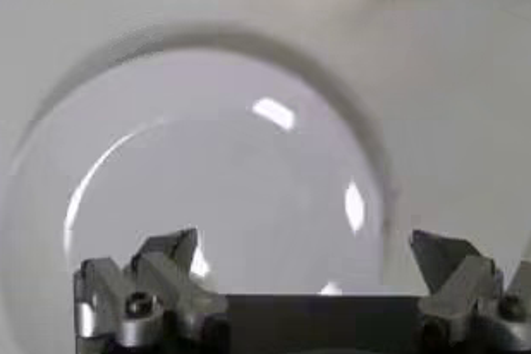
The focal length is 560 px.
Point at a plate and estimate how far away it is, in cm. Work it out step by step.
Position in the image: (196, 186)
Opposite edges: (0, 241), (359, 146)
Span in pixels = sqrt((359 - 0)^2 + (241 - 146)^2) = 371 px
Real span ≈ 29.2 cm
Depth = focal length * real span / span in pixels = 560 * 29.2 / 371 = 44.1 cm
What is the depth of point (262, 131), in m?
0.464
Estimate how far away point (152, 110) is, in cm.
44.6
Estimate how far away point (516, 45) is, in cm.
52.0
